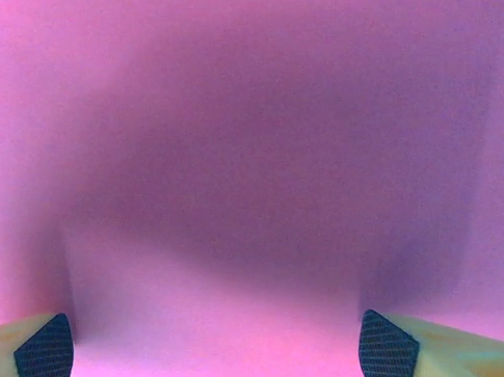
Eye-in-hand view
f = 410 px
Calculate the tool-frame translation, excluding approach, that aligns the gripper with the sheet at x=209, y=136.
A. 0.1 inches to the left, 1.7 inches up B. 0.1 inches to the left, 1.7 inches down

A.

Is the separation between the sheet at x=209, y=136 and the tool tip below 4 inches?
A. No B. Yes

B.

